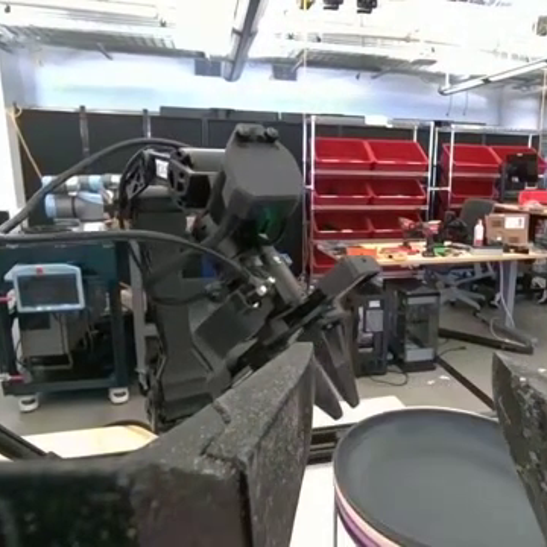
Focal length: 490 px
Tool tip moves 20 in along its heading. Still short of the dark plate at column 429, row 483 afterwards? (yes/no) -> No.
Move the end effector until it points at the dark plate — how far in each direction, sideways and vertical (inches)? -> Right 2.1 in, down 9.2 in.
